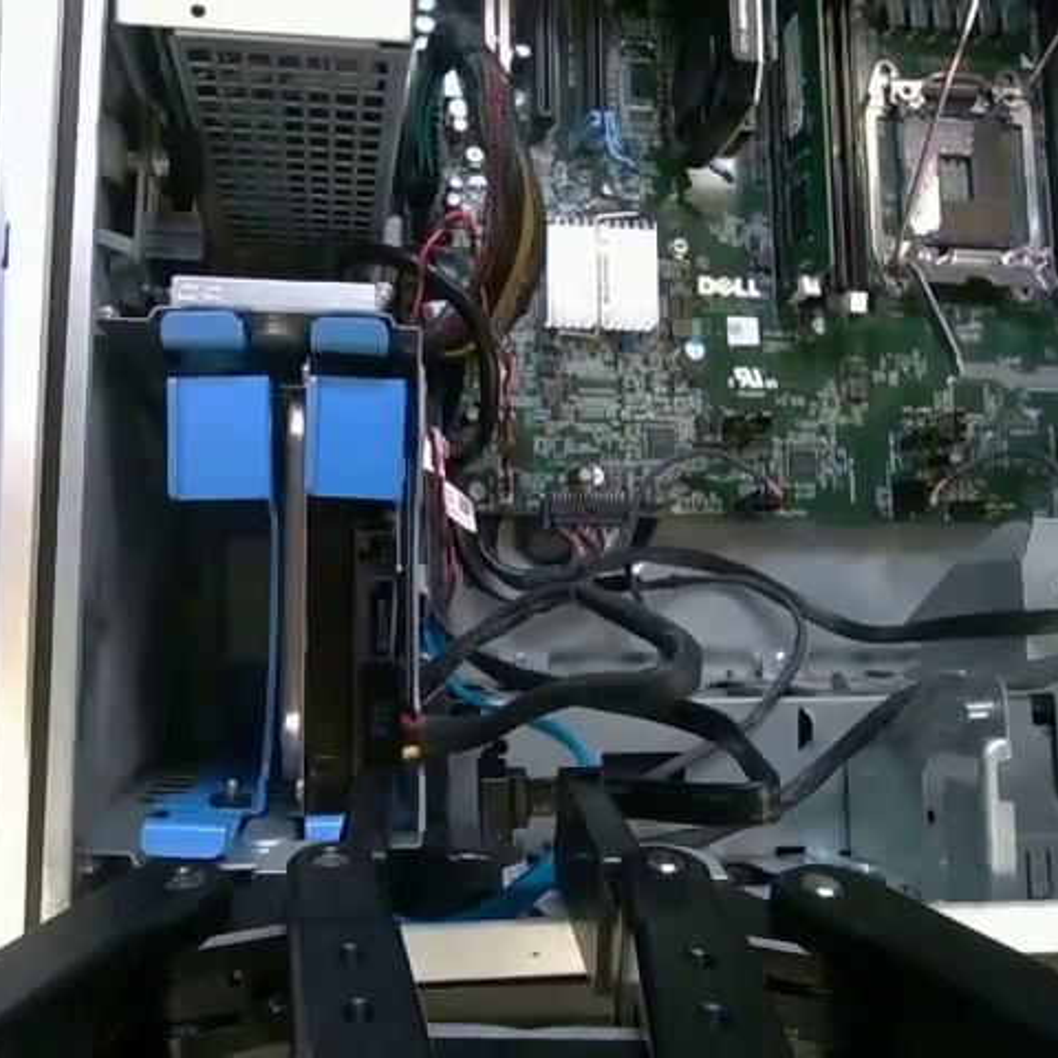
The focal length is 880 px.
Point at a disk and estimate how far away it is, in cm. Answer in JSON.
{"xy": [349, 640], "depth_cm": 18.9}
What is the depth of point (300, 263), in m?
0.299
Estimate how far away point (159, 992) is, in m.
0.098
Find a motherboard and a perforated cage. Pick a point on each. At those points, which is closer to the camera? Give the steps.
Motherboard: pixel (741, 375), depth: about 34.2 cm
Perforated cage: pixel (289, 144), depth: about 22.6 cm
Compare the depths: 22.6 < 34.2
Closer: perforated cage
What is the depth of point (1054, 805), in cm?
25.3
